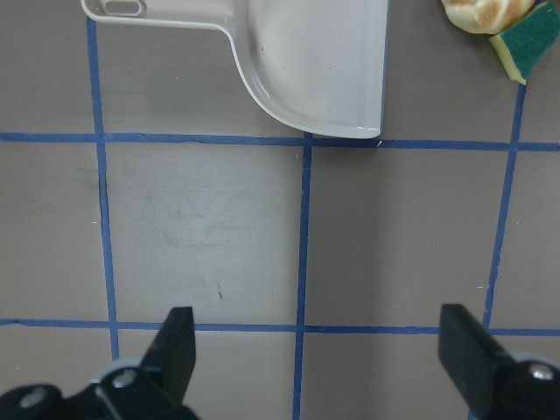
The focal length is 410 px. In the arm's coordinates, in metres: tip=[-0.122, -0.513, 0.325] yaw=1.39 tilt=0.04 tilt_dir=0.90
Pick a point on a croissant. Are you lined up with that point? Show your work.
Croissant: pixel (477, 17)
Where the gripper would land: (294, 179)
Offset right in the picture ~ 0.191 m
Offset up in the picture ~ 0.170 m
Picture right, in the arm's axes = (cos(yaw), sin(yaw)) = (cos(1.39), sin(1.39)) = (0.180, 0.984)
Picture up, in the arm's axes = (-sin(yaw), cos(yaw)) = (-0.984, 0.180)
Move = offset right * picture right + offset up * picture up = 0.191 * (0.180, 0.984) + 0.170 * (-0.984, 0.180) = (-0.133, 0.219) m
Goal = tip + move = (-0.122, -0.513) + (-0.133, 0.219) = (-0.255, -0.294) m
Distance to move = sqrt((-0.133)**2 + 0.219**2) = 0.256 m
Lined up (within 0.02 m)? 0.256 >= 0.02, so no
